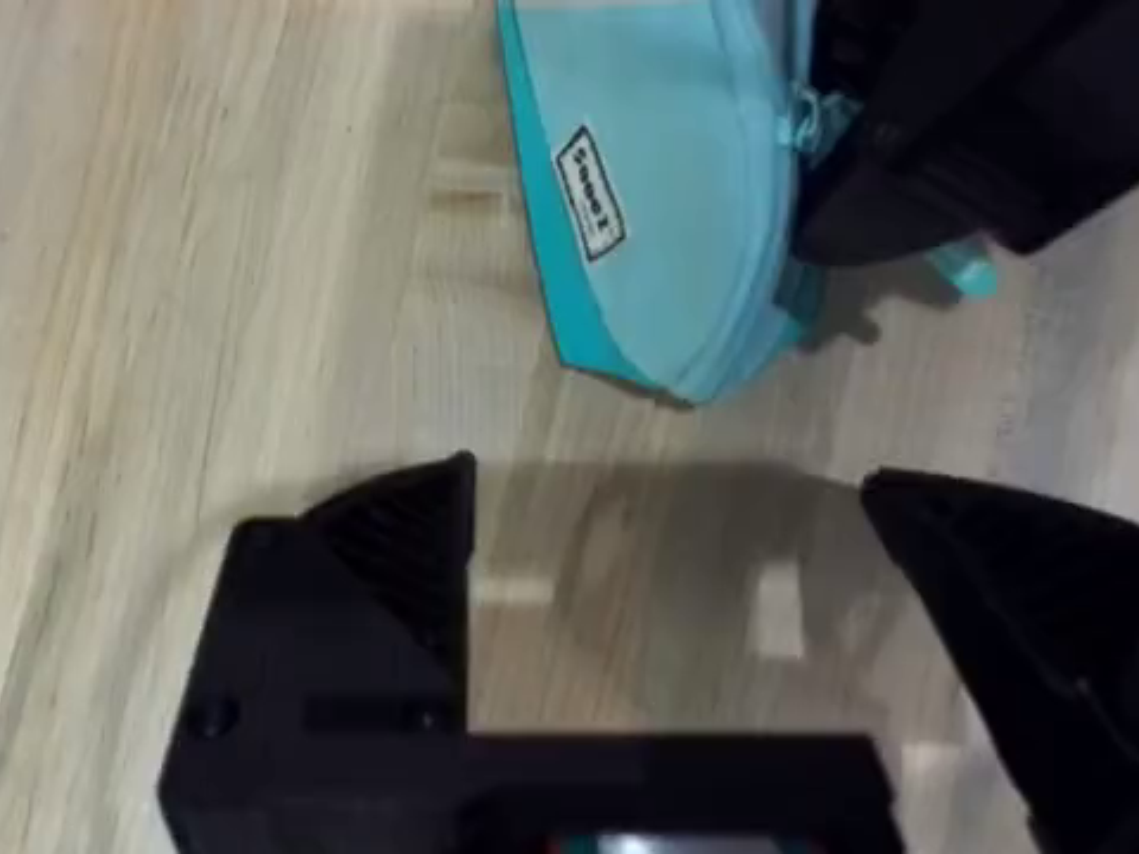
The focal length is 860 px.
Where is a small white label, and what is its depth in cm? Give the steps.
Location: (589, 193)
Opposite edges: (572, 139), (608, 252)
Size in the image = √((608 − 572)² + (252 − 139)²) = 119 px
Real size ≈ 3.3 cm
Depth = focal length × real size ÷ size in the image = 860 × 3.3 ÷ 119 = 23.8 cm
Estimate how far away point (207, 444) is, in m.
0.27
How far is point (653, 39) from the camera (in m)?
0.20
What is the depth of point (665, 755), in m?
0.11
